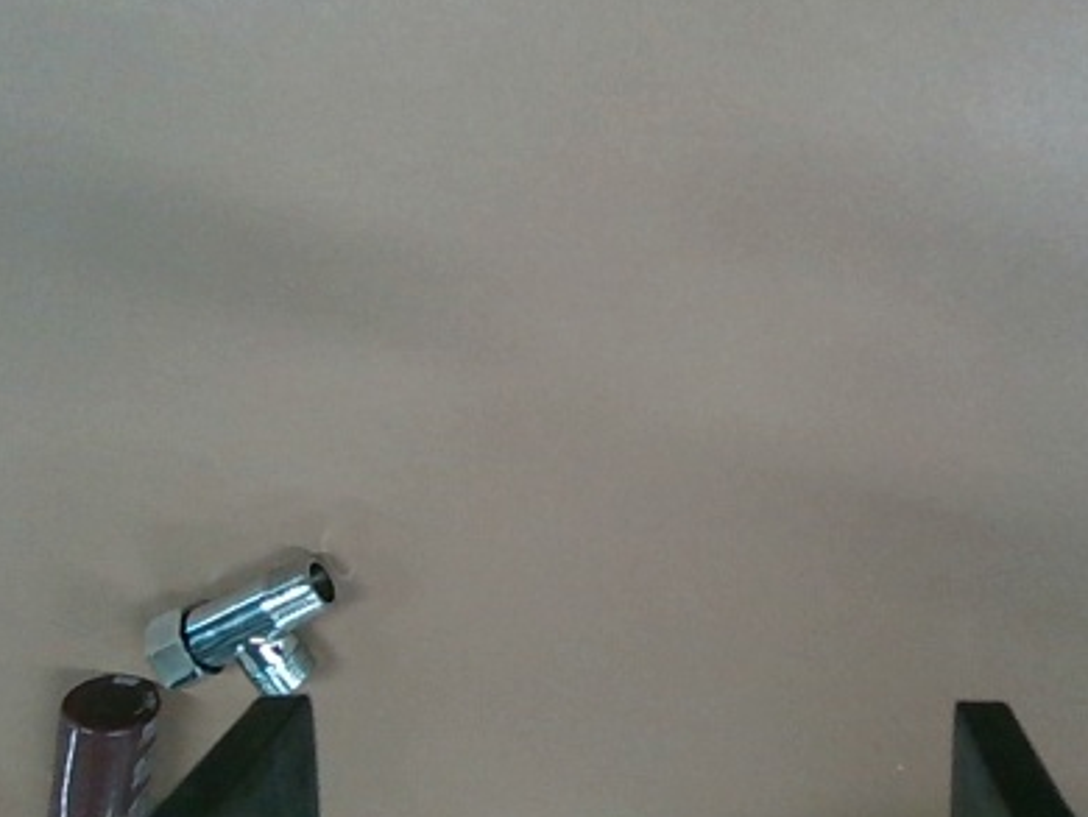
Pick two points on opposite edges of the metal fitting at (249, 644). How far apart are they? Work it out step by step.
Physical size: about 5.2 cm
Edge pixels: (160, 680), (316, 618)
Size in pixels = sqrt((316 - 160)^2 + (680 - 618)^2) = 168 px
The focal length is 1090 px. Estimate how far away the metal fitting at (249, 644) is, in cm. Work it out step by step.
Depth = focal length * physical size / size in pixels = 1090 * 5.2 / 168 = 33.7 cm
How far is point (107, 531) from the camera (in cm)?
35.0
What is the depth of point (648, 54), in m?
0.317
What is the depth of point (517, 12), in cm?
31.2
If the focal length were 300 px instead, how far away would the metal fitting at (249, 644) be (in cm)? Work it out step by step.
Depth = focal length * physical size / size in pixels = 300 * 5.2 / 168 = 9.3 cm
